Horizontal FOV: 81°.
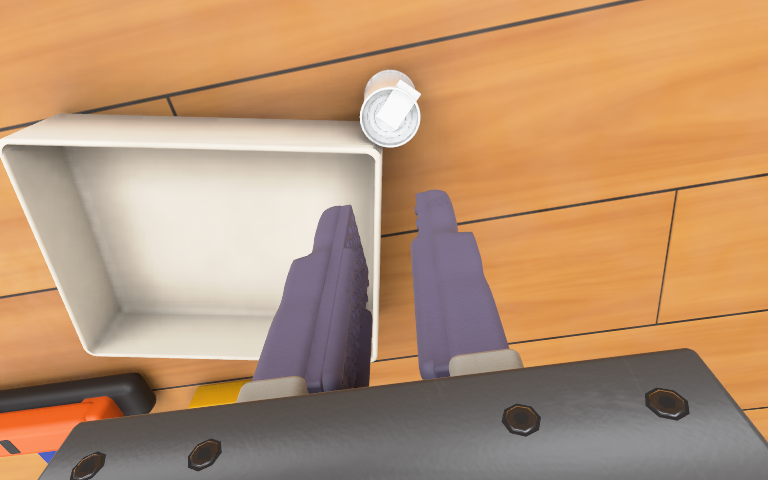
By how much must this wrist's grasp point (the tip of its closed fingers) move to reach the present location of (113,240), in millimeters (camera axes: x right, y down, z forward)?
(-210, 2, 193)

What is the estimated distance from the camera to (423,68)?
28.4cm

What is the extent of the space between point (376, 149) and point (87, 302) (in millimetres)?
249

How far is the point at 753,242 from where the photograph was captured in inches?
13.64

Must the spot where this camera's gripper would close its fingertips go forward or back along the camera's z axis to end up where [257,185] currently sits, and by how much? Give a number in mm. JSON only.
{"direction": "forward", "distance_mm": 168}

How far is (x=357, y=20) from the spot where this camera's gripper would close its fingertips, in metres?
0.175

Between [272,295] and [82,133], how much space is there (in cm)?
17.4

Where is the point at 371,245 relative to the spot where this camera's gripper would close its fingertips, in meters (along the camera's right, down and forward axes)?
(-0.012, 0.006, 0.192)

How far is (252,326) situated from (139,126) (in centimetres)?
17.3

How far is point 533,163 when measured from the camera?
31.6 cm

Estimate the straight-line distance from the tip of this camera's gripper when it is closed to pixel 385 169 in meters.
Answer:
0.172

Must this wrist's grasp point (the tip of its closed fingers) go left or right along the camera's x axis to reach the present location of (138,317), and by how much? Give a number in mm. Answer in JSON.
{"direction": "left", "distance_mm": 206}

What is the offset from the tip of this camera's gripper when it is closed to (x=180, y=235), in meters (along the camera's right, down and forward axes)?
(-0.157, -0.002, 0.190)

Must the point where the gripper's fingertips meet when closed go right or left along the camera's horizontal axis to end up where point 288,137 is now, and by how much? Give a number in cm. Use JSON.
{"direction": "left", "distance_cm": 5.9}

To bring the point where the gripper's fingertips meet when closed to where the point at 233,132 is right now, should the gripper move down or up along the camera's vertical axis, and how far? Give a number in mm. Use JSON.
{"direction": "up", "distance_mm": 63}

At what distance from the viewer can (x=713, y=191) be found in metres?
0.325

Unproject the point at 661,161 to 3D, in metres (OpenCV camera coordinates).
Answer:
(0.192, -0.054, 0.314)

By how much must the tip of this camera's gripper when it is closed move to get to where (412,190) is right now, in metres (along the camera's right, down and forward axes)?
(0.018, -0.034, 0.174)

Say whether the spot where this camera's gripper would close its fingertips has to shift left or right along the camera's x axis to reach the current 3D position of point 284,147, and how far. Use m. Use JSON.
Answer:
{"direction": "left", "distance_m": 0.058}

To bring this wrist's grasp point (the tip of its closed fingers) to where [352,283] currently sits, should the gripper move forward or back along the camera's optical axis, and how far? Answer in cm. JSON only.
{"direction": "back", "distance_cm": 4.0}
